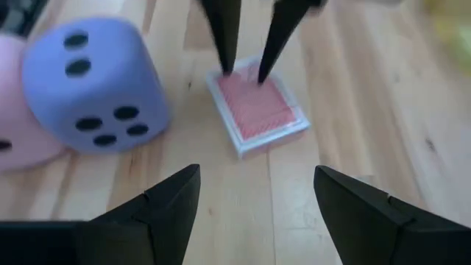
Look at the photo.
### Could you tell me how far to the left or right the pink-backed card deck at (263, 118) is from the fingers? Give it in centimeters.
I'd say 1.4 cm right.

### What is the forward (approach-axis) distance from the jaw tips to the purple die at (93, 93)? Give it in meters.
0.054 m ahead.

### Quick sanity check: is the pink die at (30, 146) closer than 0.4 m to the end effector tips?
yes

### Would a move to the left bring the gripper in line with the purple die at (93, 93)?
yes

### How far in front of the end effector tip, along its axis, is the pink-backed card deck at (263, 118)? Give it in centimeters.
Close to 10.8 cm.

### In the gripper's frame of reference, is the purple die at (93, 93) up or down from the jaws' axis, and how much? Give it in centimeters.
You'd move 2.7 cm up.

